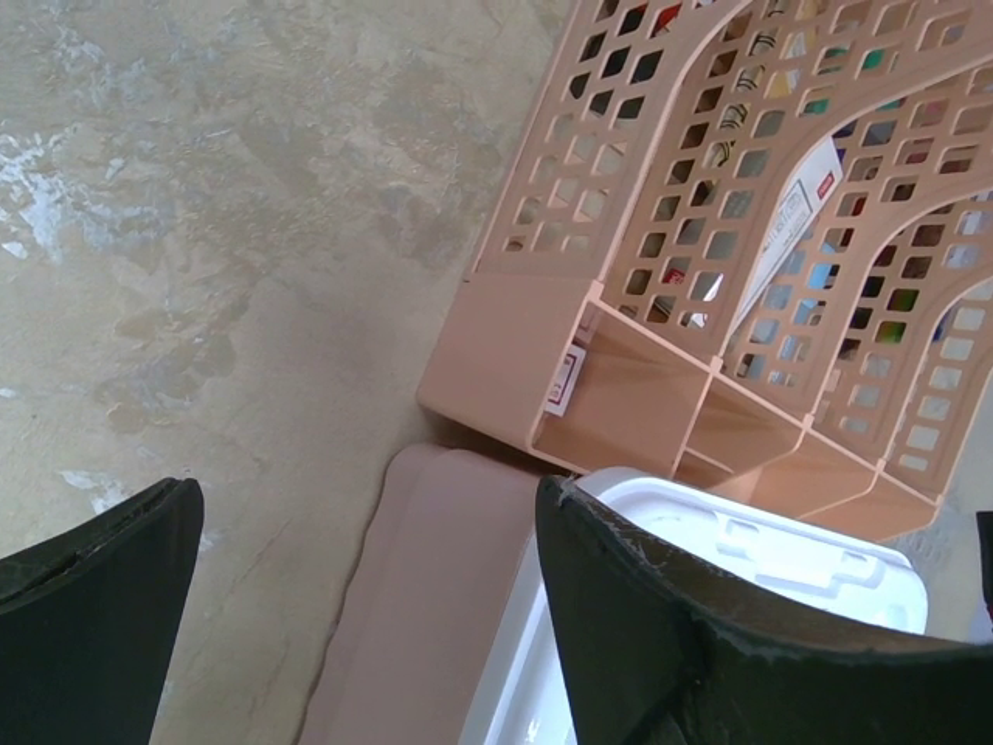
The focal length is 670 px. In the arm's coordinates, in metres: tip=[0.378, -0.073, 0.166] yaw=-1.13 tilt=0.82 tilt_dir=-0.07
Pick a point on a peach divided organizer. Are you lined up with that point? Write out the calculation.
Peach divided organizer: pixel (726, 233)
Going straight down, the gripper lands at: (213, 392)
Error right in the picture ≈ 0.228 m
Error up in the picture ≈ 0.071 m
Picture right, in the arm's axes = (cos(yaw), sin(yaw)) = (cos(-1.13), sin(-1.13)) = (0.427, -0.904)
Picture up, in the arm's axes = (-sin(yaw), cos(yaw)) = (0.904, 0.427)
Move = error right × picture right + error up × picture up = 0.228 × (0.427, -0.904) + 0.071 × (0.904, 0.427) = (0.162, -0.176) m
Goal = tip + move = (0.378, -0.073) + (0.162, -0.176) = (0.540, -0.249) m
Length of the move = √(0.162² + (-0.176)²) = 0.239 m
Lined up (within 0.02 m)? 0.239 ≥ 0.02, so no
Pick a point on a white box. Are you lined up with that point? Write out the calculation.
White box: pixel (770, 547)
Going straight down, the gripper lands at: (213, 392)
Error right in the picture ≈ 0.148 m
Error up in the picture ≈ -0.041 m
Picture right, in the arm's axes = (cos(yaw), sin(yaw)) = (cos(-1.13), sin(-1.13)) = (0.427, -0.904)
Picture up, in the arm's axes = (-sin(yaw), cos(yaw)) = (0.904, 0.427)
Move = error right × picture right + error up × picture up = 0.148 × (0.427, -0.904) + (-0.041) × (0.904, 0.427) = (0.026, -0.151) m
Goal = tip + move = (0.378, -0.073) + (0.026, -0.151) = (0.404, -0.224) m
Length of the move = √(0.026² + (-0.151)²) = 0.153 m
Lined up (within 0.02 m)? 0.153 ≥ 0.02, so no
